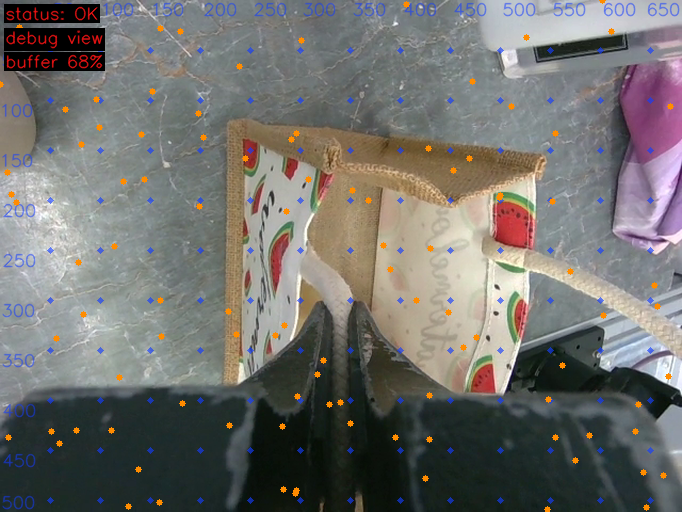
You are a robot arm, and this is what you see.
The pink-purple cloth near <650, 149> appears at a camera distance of 42.3 centimeters.
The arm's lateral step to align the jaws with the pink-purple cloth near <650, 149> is 31.6 centimeters right.
